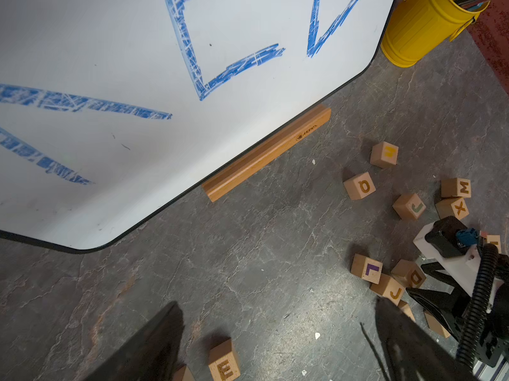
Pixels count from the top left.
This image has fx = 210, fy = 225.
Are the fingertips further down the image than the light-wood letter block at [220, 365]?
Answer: no
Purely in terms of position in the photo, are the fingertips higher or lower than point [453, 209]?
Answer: lower
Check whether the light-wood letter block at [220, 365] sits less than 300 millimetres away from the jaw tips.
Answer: yes
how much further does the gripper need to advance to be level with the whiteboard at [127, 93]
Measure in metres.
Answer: 0.088 metres
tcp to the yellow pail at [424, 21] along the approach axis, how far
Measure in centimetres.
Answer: 32.7 centimetres
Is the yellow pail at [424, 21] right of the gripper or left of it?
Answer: right
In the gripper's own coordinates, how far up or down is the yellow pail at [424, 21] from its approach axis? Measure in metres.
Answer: up by 0.153 metres
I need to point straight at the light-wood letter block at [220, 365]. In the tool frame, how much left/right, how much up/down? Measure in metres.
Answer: left by 0.069 metres, down by 0.202 metres
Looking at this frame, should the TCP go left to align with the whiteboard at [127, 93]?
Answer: yes
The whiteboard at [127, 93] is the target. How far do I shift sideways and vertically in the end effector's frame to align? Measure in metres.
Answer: left by 0.098 metres, up by 0.077 metres
